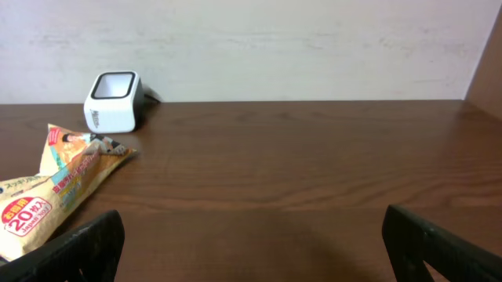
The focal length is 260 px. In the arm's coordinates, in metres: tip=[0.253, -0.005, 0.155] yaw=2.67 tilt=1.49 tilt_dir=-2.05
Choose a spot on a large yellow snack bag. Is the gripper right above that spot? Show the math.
Large yellow snack bag: at (42, 197)
Spot straight below the gripper: below the picture
Gap right in the picture ~ -0.220 m
Gap up in the picture ~ 0.136 m
Picture right, in the arm's axes = (cos(yaw), sin(yaw)) = (cos(2.67), sin(2.67)) = (-0.891, 0.454)
Picture up, in the arm's axes = (-sin(yaw), cos(yaw)) = (-0.454, -0.891)
Move = gap right * picture right + gap up * picture up = -0.220 * (-0.891, 0.454) + 0.136 * (-0.454, -0.891) = (0.134, -0.221) m
New position = tip + move = (0.253, -0.005) + (0.134, -0.221) = (0.387, -0.226) m
Length of the move = sqrt(0.134**2 + (-0.221)**2) = 0.258 m
Lined up (within 0.02 m)? 0.258 >= 0.02, so no
